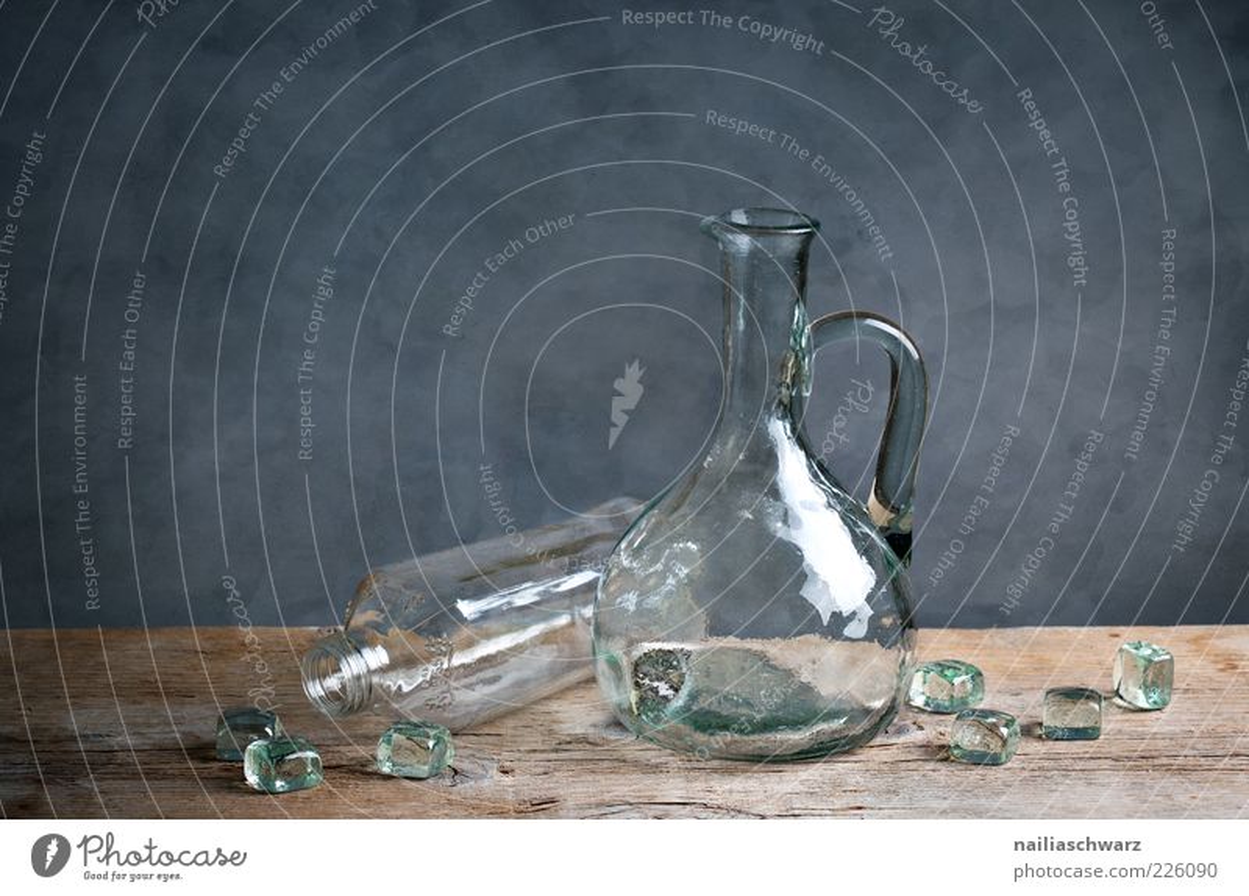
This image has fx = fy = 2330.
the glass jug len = 0.20 m
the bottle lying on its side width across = 0.07 m
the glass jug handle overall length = 0.10 m
